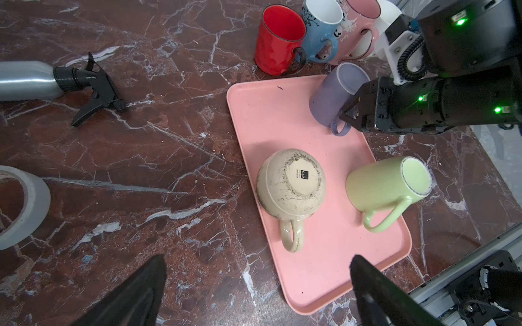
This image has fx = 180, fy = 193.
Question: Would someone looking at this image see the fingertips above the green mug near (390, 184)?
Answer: Nope

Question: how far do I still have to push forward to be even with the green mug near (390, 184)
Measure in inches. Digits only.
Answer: 6.7

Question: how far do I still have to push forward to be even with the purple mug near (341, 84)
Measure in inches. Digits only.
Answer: 10.9

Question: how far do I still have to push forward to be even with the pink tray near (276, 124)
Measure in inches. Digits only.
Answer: 11.6

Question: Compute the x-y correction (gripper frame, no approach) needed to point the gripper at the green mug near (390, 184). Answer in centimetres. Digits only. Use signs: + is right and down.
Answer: (20.1, 6.4)

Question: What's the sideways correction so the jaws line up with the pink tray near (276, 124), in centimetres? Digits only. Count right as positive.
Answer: 3.7

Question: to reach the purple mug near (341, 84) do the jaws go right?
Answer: Yep

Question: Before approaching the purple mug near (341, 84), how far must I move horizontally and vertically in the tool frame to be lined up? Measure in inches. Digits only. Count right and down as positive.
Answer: (5.7, -2.3)

